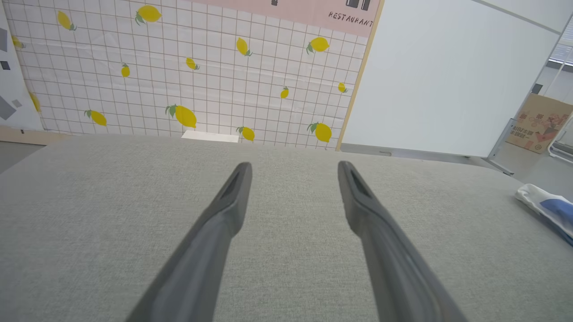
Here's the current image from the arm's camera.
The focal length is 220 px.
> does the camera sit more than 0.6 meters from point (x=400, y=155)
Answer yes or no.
Yes
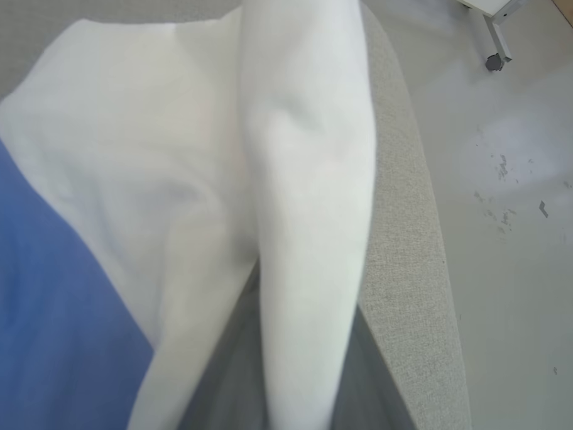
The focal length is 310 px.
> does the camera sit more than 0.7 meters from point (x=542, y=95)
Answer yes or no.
Yes
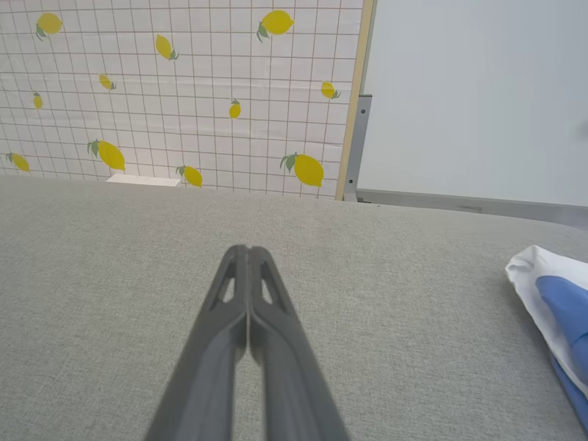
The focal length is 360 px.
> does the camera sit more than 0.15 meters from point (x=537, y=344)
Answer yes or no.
Yes
